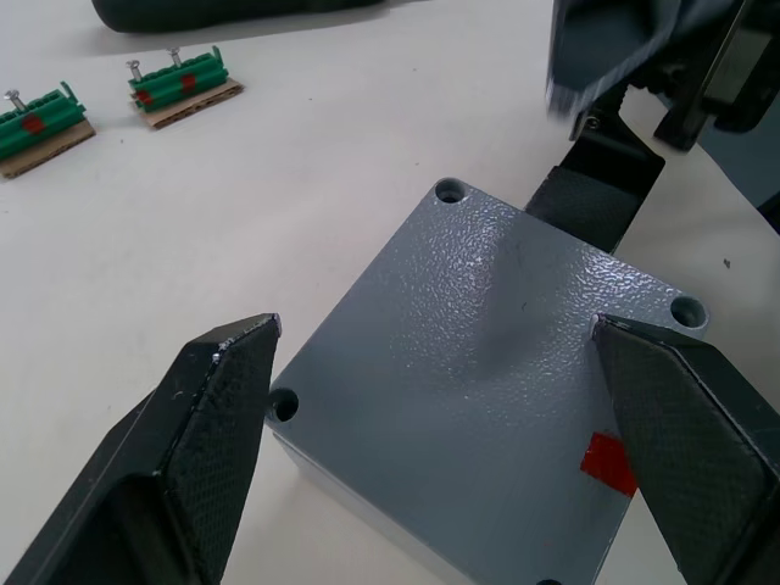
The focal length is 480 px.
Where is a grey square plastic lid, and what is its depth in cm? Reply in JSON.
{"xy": [453, 399], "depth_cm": 9.8}
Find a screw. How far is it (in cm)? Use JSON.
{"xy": [12, 94], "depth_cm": 21.1}
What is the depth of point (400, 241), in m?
0.120
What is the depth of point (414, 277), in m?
0.114
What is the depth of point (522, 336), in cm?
10.5
